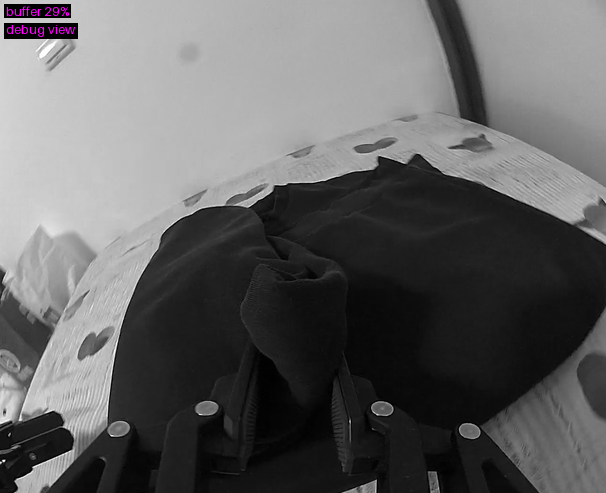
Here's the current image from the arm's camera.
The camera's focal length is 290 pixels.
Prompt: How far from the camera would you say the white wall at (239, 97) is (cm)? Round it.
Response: 52 cm.

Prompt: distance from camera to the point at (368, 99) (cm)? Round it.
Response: 56 cm, roughly.

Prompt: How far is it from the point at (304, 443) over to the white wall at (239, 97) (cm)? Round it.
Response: ~58 cm

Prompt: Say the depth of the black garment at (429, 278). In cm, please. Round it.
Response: 18 cm or so.

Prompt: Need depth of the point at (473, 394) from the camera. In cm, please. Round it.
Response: About 12 cm.

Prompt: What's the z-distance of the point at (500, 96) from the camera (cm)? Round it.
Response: 47 cm, roughly.

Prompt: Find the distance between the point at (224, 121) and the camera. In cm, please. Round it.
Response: Around 54 cm.

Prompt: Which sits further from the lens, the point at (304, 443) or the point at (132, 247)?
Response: The point at (132, 247), by depth.

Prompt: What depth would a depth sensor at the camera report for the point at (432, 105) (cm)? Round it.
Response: The camera is 57 cm from the point at (432, 105).

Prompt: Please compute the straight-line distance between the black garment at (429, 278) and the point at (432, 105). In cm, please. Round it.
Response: I'd say 56 cm.

